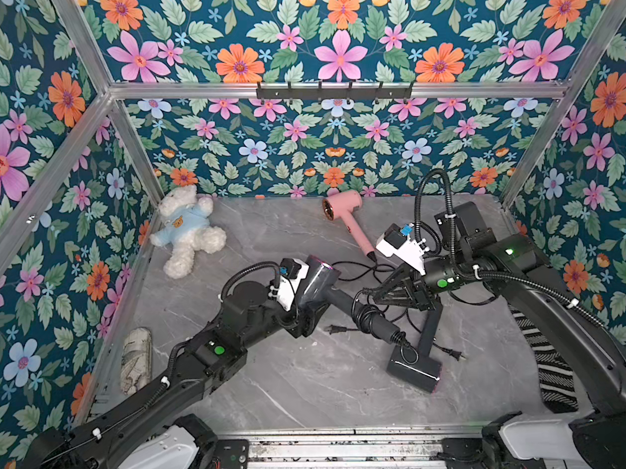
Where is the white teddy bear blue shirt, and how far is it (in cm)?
(184, 215), 106.7 cm
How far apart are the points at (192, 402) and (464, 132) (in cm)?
98.2
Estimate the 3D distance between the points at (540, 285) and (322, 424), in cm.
56.4
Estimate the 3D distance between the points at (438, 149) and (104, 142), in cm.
95.4
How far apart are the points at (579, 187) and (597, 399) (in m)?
0.689
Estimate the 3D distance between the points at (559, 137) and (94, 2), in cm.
121.3
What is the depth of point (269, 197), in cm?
125.0
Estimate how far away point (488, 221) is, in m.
1.236
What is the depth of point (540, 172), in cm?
109.3
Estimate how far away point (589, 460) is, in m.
0.456
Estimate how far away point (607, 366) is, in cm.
42.0
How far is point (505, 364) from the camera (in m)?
0.876
